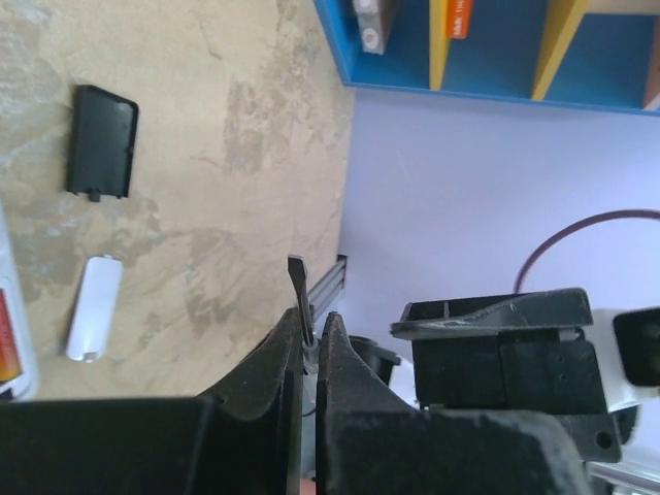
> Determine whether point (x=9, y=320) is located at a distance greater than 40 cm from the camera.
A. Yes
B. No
B.
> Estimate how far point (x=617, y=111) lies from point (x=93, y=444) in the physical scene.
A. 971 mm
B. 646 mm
B.
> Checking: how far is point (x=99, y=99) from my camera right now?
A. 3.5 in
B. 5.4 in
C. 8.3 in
C.
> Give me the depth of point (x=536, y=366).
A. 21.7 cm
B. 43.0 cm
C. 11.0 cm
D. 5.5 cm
A.
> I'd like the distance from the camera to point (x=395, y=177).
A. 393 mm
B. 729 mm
B.
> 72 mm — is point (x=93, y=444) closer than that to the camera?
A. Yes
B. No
A.
